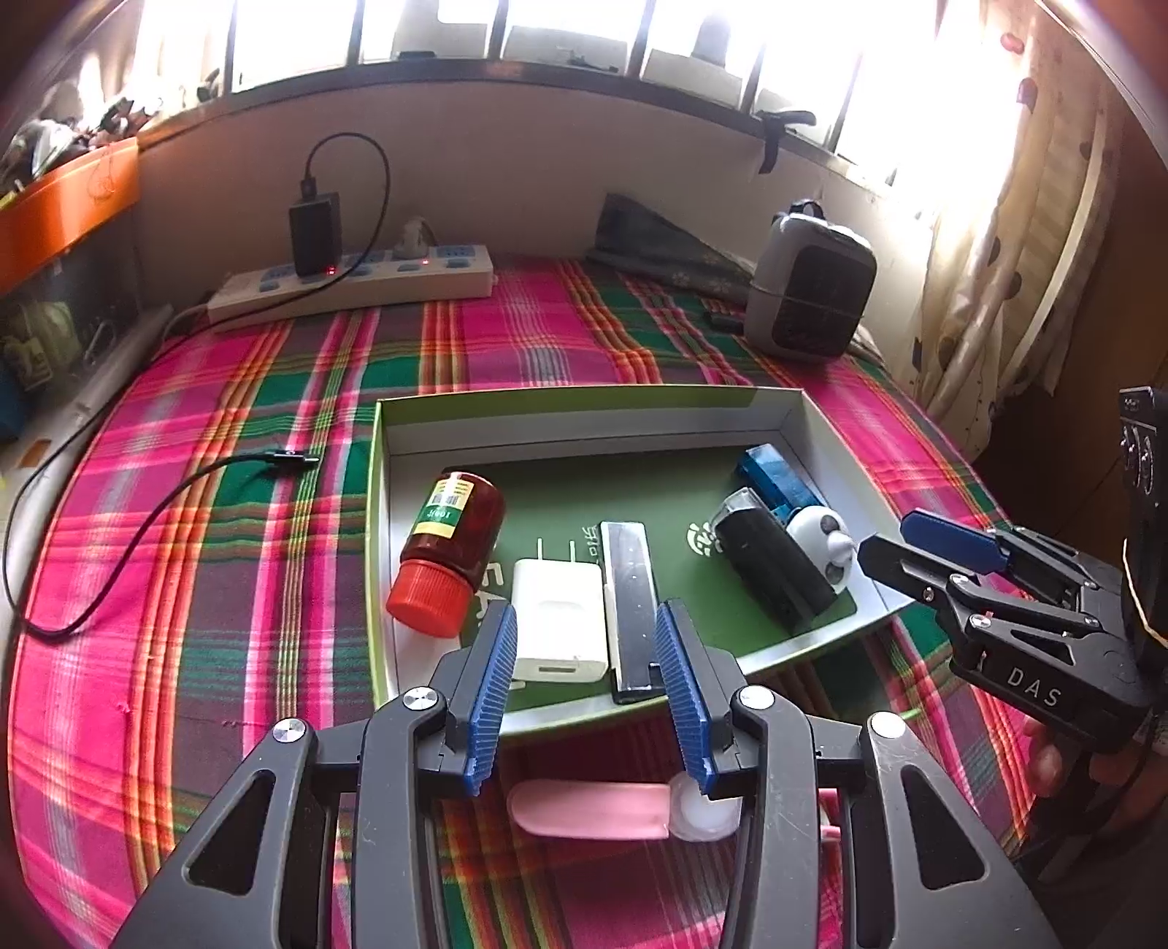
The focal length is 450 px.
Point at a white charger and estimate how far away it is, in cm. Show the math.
Location: (559, 621)
Endpoints: (557, 561), (561, 683)
Size in the image = √((561 − 557)² + (683 − 561)²) = 122 px
Real size ≈ 4.3 cm
Depth = focal length × real size / size in the image = 450 × 4.3 / 122 = 15.9 cm
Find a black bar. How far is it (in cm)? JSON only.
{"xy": [630, 606], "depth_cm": 16.6}
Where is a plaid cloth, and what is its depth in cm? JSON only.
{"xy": [220, 585], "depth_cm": 14.5}
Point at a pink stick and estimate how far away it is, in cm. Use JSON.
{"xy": [592, 807], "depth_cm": 10.5}
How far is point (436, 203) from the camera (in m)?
0.356
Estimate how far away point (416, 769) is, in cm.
6.1
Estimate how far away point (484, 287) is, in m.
0.336
